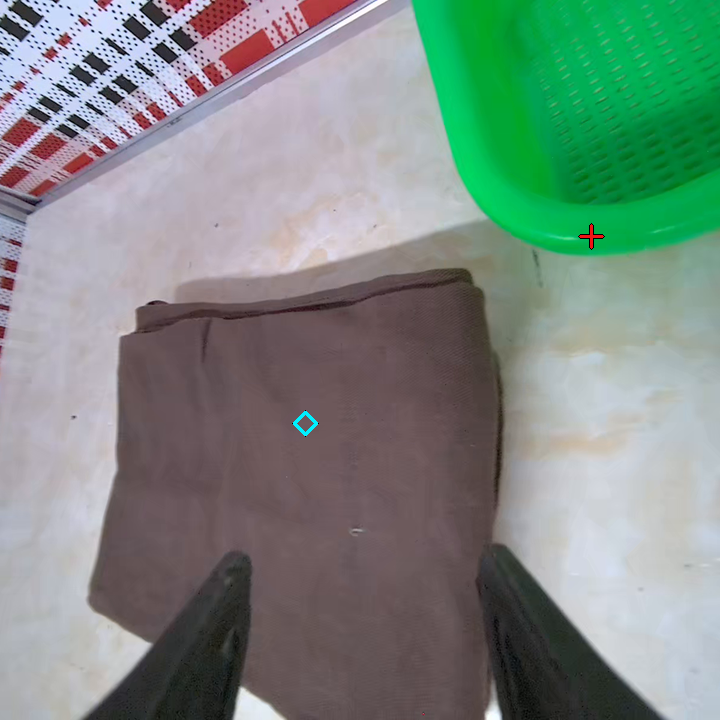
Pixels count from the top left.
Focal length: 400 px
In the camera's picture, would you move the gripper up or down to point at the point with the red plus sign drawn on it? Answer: up
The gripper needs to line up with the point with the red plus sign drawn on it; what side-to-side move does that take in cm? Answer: right by 8.2
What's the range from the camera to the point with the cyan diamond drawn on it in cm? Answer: 26.8
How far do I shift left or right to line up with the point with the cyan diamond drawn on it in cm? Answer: left by 3.8
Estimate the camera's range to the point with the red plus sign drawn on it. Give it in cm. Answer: 14.5
